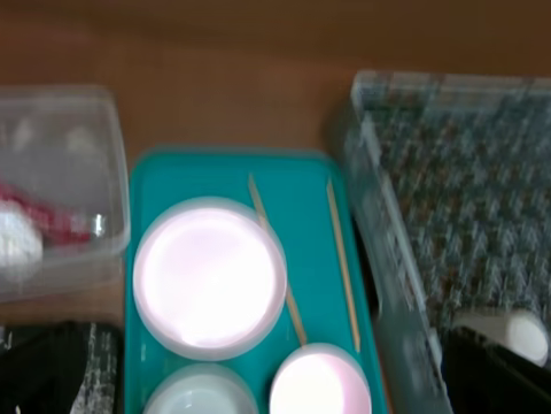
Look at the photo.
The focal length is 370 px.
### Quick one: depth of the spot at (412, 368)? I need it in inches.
17.3

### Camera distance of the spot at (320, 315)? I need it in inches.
19.3

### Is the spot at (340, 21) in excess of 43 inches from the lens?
no

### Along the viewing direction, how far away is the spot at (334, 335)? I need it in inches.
19.1

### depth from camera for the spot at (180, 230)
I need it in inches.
18.6

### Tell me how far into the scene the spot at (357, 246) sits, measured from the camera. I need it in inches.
21.2

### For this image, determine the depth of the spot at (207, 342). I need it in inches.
17.0

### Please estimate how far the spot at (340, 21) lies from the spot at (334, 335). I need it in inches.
19.0

